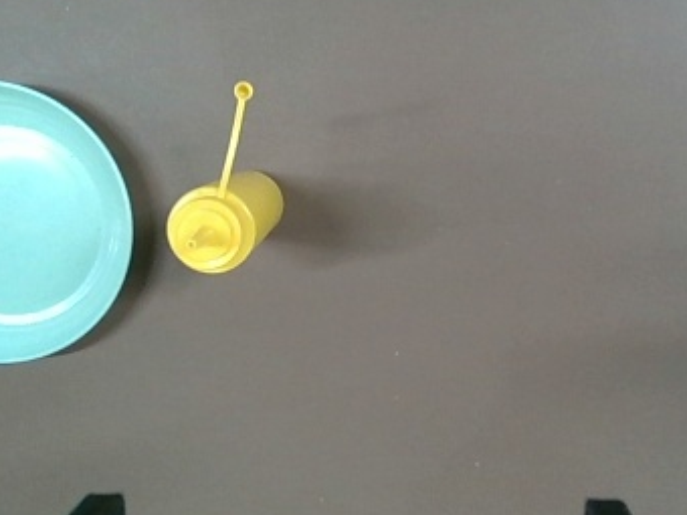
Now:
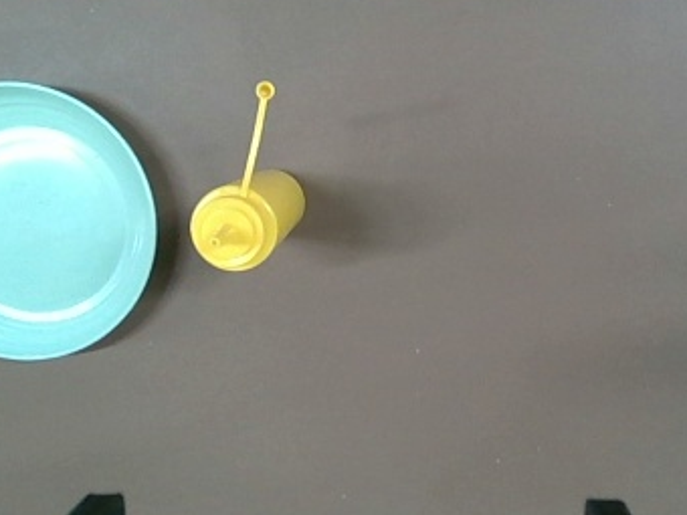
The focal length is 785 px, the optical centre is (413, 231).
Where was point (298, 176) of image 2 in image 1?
[276, 177]
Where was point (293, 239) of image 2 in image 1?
[272, 241]
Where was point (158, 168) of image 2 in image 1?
[134, 168]
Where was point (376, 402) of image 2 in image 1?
[355, 405]
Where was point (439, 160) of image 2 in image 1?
[419, 162]
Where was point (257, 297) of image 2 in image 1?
[235, 300]
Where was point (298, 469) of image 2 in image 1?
[276, 473]
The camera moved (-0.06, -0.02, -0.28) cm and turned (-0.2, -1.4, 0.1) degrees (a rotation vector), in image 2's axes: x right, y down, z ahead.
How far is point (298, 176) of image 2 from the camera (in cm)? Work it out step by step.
In image 1: (276, 177)
Lens distortion: small
With the camera's turn undone = (276, 177) rotated by (0.2, 1.4, -0.1) degrees = (296, 175)
Parallax in x = 296 - 298 = -2 px, too small to triangulate
Depth by eye: about 56.7 cm
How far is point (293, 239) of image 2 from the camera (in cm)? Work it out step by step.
In image 1: (272, 241)
Lens distortion: small
With the camera's turn undone = (272, 241) rotated by (0.2, 1.4, -0.1) degrees = (292, 238)
Parallax in x = 292 - 293 = -1 px, too small to triangulate
Depth by eye: about 57.4 cm
